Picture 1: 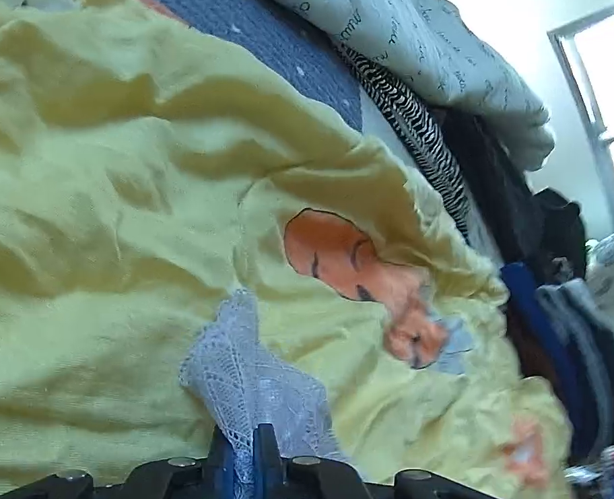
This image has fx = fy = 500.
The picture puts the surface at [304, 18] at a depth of 17.7 inches.
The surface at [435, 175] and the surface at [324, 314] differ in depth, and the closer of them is the surface at [324, 314].
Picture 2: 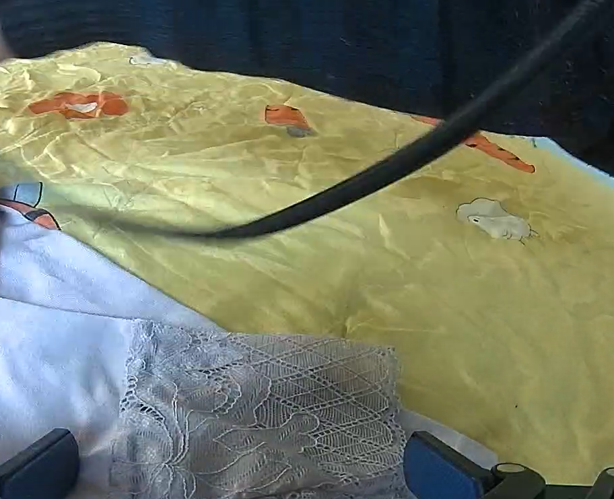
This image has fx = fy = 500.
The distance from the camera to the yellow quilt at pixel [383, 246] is 11.2 inches.
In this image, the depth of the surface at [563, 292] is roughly 12.1 inches.
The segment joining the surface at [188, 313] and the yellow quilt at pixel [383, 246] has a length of 5.1 inches.
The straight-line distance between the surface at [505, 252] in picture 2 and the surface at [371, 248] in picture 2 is 4.6 inches.
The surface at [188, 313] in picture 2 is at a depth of 7.8 inches.
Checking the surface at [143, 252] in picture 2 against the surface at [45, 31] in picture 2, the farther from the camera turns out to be the surface at [143, 252] in picture 2.
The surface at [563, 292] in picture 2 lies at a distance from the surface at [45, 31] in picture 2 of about 12.9 inches.
